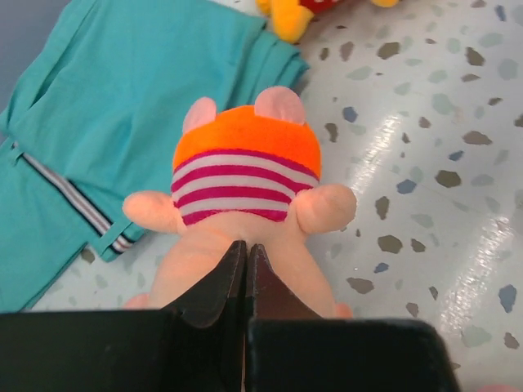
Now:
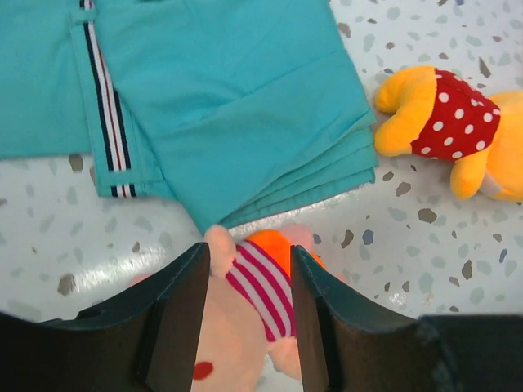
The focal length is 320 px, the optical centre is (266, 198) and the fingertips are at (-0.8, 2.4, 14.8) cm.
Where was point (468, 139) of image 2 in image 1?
out of view
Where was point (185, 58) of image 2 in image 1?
[93, 115]
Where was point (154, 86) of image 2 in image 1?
[85, 152]
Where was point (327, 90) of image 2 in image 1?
[204, 36]
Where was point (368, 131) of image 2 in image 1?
[267, 32]
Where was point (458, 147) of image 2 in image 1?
out of view
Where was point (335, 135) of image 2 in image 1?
[235, 59]
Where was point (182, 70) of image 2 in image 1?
[99, 125]
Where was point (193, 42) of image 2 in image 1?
[90, 99]
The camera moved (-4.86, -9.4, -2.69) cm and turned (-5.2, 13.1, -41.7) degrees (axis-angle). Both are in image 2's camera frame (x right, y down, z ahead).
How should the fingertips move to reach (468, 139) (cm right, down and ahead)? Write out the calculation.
In image 1: out of view, so can't triangulate
Depth: about 28.3 cm
Right of the camera: about 18.1 cm
Down from the camera: about -5.3 cm
From the fingertips = (right, down, depth) - fingertips = (18.1, -5.3, 28.3) - (-0.8, 2.4, 14.8) = (18.9, -7.7, 13.5) cm
Between the fingers? no
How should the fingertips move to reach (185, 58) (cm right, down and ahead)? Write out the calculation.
In image 1: (93, 115)
Lens distortion: small
With the camera's turn undone = (93, 115) rotated by (5.2, -13.1, 41.7) degrees = (117, -70)
Disparity in y = -70 - 58 = -128 px
Pixels from centre = -70 - 198 = -268 px
Depth = (focal length * move down - pixels from centre * move ahead) / disparity = (320 * (-9.4) - (-268) * (-2.69)) / (-128) = (-3008 - 720.92) / (-128) = -3728.92 / (-128) = 29.1 cm
Right of the camera: about -7.4 cm
Down from the camera: about -12.9 cm
From the fingertips = (right, down, depth) - fingertips = (-7.4, -12.9, 29.1) - (-0.8, 2.4, 14.8) = (-6.6, -15.3, 14.3) cm
Between the fingers? no
